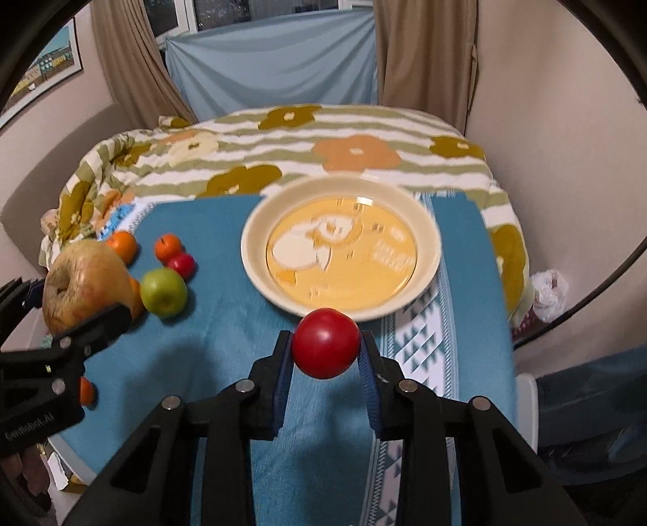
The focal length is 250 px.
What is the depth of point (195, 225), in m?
0.316
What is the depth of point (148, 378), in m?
0.192
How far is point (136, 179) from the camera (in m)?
0.815
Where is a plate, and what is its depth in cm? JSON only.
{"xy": [354, 245], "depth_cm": 26.4}
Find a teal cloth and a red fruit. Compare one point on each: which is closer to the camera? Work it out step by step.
Teal cloth: pixel (311, 474), depth ≈ 14.7 cm
Red fruit: pixel (326, 336), depth ≈ 10.2 cm
Comparison: 10.2 < 14.7
Answer: red fruit
